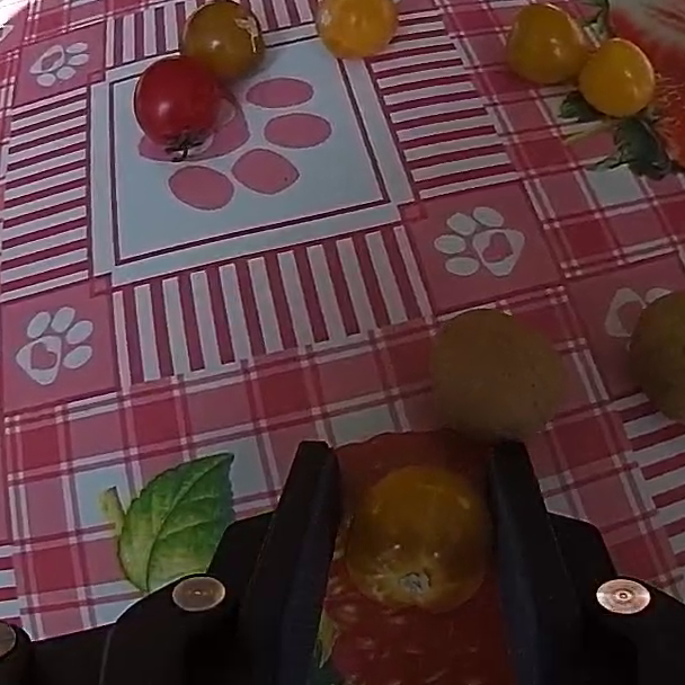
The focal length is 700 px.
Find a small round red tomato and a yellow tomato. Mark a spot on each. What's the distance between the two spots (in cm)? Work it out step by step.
Small round red tomato: at (177, 103), depth ≈ 15.2 cm
Yellow tomato: at (615, 77), depth ≈ 16.2 cm
Difference in the image plane ≈ 10.6 cm
Depth difference = 16.2 - 15.2 = 1.0 cm
Total distance = √(difference in the image plane² + depth difference²) = √(10.6² + 1.0²) = 10.6 cm
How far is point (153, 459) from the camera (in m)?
0.13
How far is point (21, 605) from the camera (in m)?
0.11
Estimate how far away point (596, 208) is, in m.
0.16
